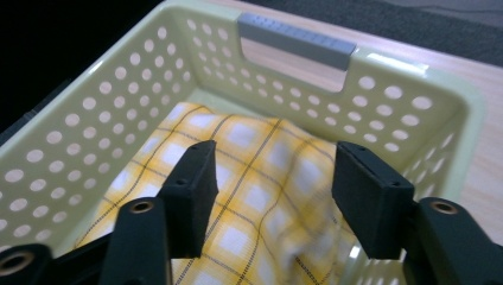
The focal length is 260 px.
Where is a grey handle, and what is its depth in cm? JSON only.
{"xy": [325, 50], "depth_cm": 14.9}
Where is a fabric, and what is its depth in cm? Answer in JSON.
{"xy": [277, 230], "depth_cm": 13.8}
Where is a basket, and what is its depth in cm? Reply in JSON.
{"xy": [403, 109], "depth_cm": 14.7}
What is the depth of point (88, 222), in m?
0.205
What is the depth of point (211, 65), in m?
0.227
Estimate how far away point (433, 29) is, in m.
1.145
